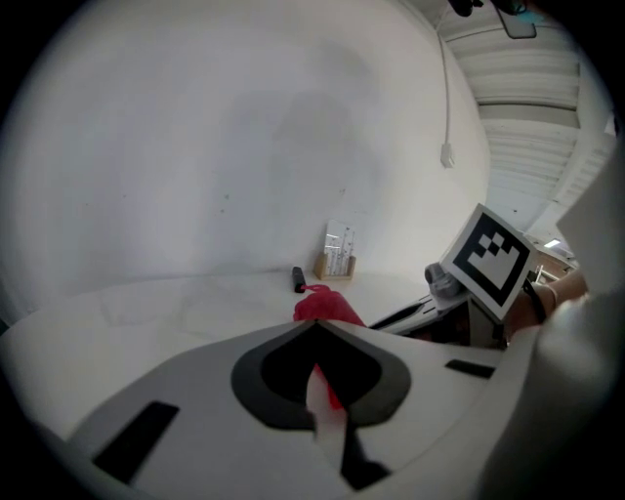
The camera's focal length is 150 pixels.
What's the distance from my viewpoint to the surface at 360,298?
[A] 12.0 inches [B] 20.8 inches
A
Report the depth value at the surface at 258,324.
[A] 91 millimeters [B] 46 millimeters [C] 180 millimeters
C
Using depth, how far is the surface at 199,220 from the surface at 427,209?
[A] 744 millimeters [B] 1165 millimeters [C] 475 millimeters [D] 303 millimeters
A
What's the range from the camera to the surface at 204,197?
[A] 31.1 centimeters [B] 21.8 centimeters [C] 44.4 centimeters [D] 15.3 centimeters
B
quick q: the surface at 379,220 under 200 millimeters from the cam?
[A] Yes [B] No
B
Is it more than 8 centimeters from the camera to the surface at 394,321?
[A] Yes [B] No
A
